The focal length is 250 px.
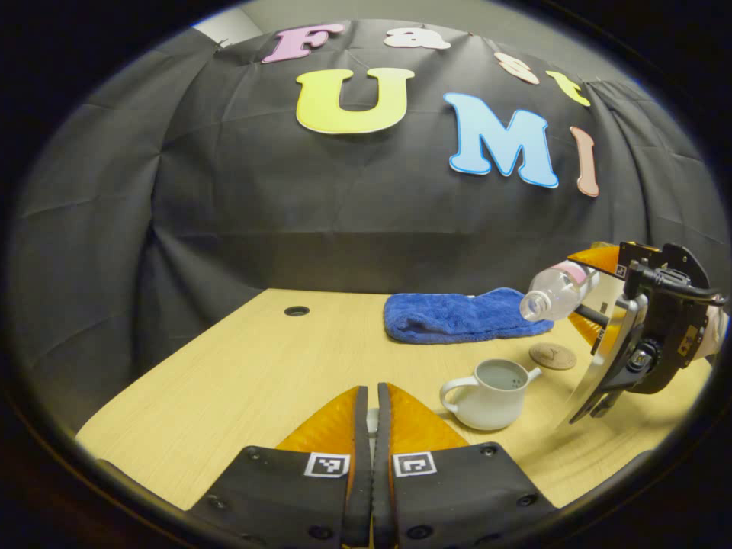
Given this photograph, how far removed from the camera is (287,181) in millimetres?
573

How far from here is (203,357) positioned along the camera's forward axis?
0.300 metres

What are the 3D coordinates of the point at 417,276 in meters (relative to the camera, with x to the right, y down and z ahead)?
(0.141, 0.006, 0.655)

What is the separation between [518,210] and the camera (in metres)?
0.597

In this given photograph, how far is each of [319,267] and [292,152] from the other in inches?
14.31

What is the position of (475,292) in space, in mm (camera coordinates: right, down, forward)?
(323, 59, 668)

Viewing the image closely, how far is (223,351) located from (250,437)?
201 mm

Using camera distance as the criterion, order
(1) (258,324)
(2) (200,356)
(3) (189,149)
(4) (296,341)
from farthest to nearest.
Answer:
(3) (189,149) → (1) (258,324) → (4) (296,341) → (2) (200,356)

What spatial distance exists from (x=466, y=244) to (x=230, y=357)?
2.048ft

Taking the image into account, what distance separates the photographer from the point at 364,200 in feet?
1.973

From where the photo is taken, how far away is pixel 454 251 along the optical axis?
63.3cm

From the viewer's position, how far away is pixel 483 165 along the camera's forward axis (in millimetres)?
571

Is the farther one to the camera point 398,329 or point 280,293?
point 280,293

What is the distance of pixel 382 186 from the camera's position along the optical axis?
59.4 cm

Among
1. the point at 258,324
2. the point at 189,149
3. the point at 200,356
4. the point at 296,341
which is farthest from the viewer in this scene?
the point at 189,149

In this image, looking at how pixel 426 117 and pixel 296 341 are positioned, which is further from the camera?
pixel 426 117

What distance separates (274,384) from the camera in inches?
10.47

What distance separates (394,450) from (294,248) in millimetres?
616

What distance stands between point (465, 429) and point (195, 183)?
84.6 cm

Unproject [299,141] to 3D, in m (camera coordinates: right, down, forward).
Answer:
(-0.178, -0.403, 0.543)

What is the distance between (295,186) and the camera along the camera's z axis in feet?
1.901

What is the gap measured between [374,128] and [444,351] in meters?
0.619

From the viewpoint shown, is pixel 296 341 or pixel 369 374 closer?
pixel 369 374
